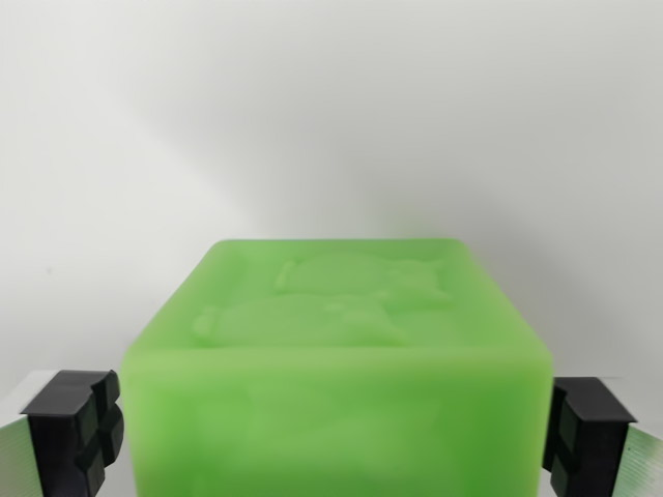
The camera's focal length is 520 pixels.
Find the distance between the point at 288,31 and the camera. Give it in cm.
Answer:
Approx. 10.2cm
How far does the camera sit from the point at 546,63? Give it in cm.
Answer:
Approx. 10.4cm
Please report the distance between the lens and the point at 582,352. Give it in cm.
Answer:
Approx. 12.1cm
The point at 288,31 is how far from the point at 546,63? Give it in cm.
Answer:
Approx. 5.1cm
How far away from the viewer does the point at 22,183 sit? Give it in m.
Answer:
Approx. 0.111m
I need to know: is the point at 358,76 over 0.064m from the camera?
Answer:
Yep
